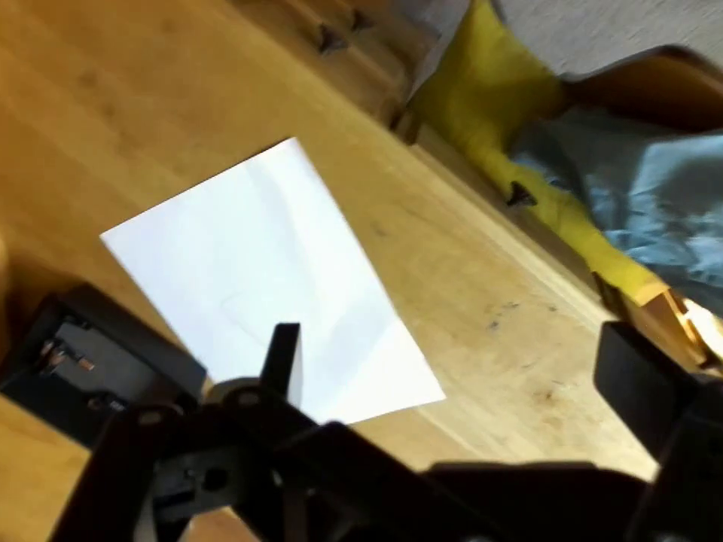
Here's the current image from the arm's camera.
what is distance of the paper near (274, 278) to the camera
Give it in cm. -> 49 centimetres
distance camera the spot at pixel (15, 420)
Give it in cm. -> 37 centimetres
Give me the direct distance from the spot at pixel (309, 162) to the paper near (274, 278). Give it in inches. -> 5 inches
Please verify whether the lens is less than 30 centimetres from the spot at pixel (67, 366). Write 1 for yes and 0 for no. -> 0
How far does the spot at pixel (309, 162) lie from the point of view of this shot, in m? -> 0.43 metres
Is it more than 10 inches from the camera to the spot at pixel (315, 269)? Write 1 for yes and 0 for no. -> 1
